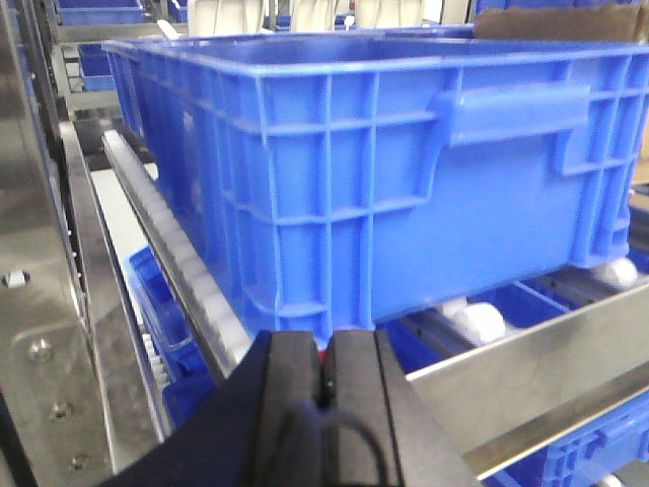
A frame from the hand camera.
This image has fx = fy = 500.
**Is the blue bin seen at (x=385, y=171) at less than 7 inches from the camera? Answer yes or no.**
no

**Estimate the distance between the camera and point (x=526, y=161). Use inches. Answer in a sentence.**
The depth is 12.5 inches.

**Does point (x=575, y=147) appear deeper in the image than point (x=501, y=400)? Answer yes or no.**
yes

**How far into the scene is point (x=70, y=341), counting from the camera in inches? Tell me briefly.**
Maybe 11.3 inches.

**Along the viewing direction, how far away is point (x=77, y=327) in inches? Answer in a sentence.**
It's about 11.2 inches away.

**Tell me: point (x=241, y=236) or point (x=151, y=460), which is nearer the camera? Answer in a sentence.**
It's point (x=151, y=460).

